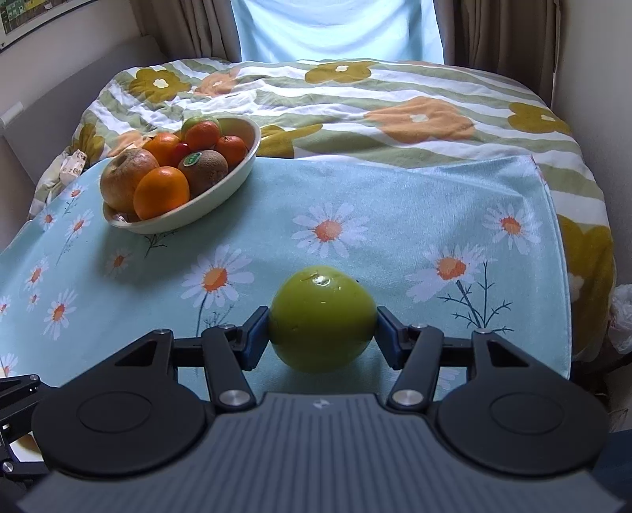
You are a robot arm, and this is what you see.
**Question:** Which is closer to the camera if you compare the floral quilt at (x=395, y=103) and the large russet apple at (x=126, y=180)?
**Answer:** the large russet apple

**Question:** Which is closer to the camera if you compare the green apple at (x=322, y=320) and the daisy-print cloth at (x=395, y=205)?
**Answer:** the green apple

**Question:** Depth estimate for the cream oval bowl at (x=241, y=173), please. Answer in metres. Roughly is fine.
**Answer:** about 0.26 metres

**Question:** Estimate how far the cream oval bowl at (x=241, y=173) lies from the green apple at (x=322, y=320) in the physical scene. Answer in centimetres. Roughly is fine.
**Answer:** about 19 centimetres

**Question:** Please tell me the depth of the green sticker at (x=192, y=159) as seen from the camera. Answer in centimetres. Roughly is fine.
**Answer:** about 26 centimetres

